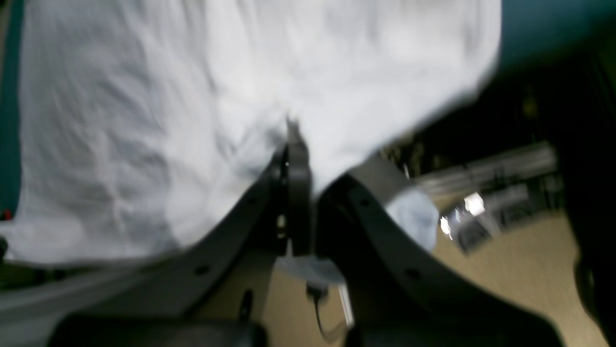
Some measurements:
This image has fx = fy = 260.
In terms of distance from the camera, does the point at (574, 317) exceed the point at (404, 254)?
=> yes
Tell me: the point at (603, 17) or the point at (555, 245), which is nearer the camera?
=> Out of the point at (603, 17) and the point at (555, 245), closest to the camera is the point at (603, 17).
what depth is the point at (493, 227) at
In meters, please.
=> The point at (493, 227) is at a depth of 0.751 m.
I'm trying to figure out if the point at (151, 297) or the point at (539, 196) is closer to the camera. Which?
=> Looking at the point at (151, 297) and the point at (539, 196), what sits nearer the lens is the point at (151, 297).
Please give distance of the point at (493, 227) from the point at (555, 245). In meters, please.
=> Measured point to point, the point at (493, 227) and the point at (555, 245) are 0.147 m apart.
